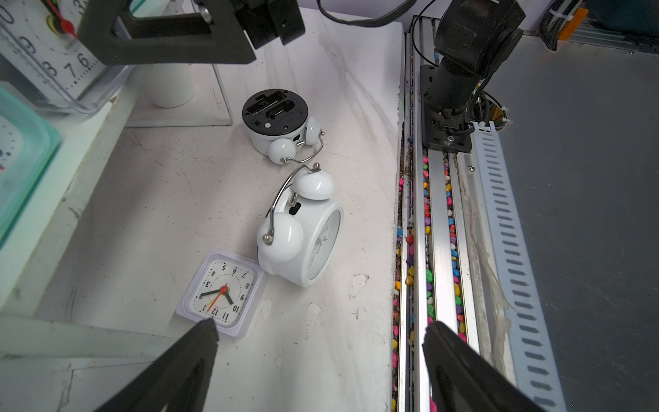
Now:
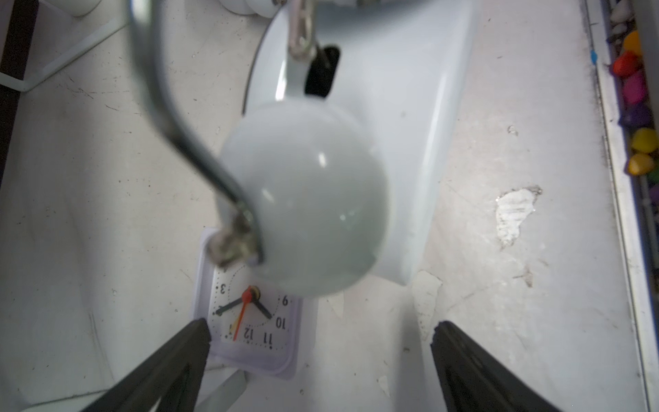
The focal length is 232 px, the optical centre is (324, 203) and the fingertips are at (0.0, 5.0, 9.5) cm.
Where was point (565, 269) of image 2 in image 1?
[371, 313]
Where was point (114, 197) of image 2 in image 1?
[136, 215]
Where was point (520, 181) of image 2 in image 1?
[362, 271]
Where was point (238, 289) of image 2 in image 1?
[218, 285]
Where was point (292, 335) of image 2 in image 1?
[241, 316]
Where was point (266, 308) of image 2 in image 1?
[231, 298]
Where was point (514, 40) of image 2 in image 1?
[372, 215]
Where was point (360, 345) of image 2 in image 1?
[271, 338]
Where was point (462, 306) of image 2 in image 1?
[327, 323]
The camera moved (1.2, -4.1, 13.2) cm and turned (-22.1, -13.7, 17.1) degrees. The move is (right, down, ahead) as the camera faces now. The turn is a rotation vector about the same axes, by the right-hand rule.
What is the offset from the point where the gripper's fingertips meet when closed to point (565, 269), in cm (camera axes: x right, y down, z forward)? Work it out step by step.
Same point in image 1: (371, 313)
Lens distortion: small
With the camera's turn undone = (371, 313) rotated by (22.1, 13.7, -17.1) degrees = (444, 196)
Parallax in x = 444 - 565 = -121 px
Pixels from centre = 444 - 324 = 120 px
Depth = (focal length · move right - pixels from centre · move ahead) / parallax = (232 · 1.2 - 120 · 13.2) / (-121) = (278.4 - 1584) / (-121) = -1305.6 / (-121) = 10.8 cm
Right of the camera ≈ 11.3 cm
Down from the camera ≈ 2.9 cm
Offset = (right, down, depth) - fingertips = (11.3, 2.9, 10.8) - (0.0, 5.0, 9.5) = (11.3, -2.1, 1.3) cm
Is that point where the fingertips would close? no
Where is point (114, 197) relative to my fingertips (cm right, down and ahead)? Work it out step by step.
Same point in image 1: (136, 215)
Lens distortion: small
With the camera's turn undone = (136, 215) rotated by (22.1, 13.7, -17.1) degrees = (210, 170)
Parallax in x = 210 - 114 = 96 px
Pixels from centre = 210 - 324 = -114 px
Depth = (focal length · move right - pixels from centre · move ahead) / parallax = (232 · 1.2 - (-114) · 13.2) / 96 = (278.4 - (-1504.8)) / 96 = 1783.2 / 96 = 18.6 cm
Right of the camera = (x - centre x) · depth / focal length = (114 - 324) · 18.6 / 232 = -16.8 cm
Down from the camera = (y - centre y) · depth / focal length = (197 - 203) · 18.6 / 232 = -0.5 cm
Offset = (right, down, depth) - fingertips = (-16.8, -0.5, 18.6) - (0.0, 5.0, 9.5) = (-16.8, -5.5, 9.1) cm
Is that point where the fingertips would close? no
